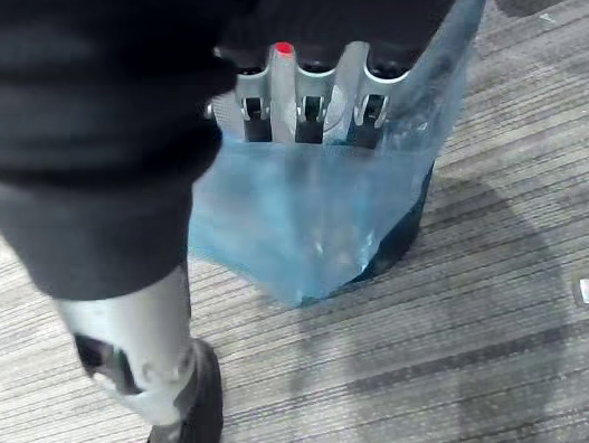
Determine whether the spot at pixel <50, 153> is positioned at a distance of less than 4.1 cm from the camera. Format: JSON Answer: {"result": false}
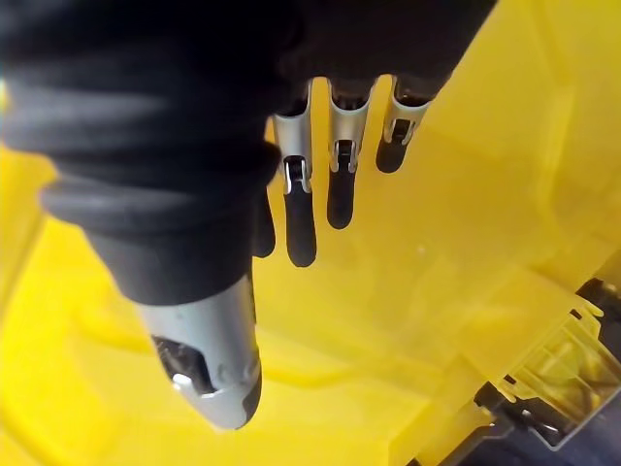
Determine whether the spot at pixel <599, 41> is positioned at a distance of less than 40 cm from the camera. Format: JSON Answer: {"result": true}
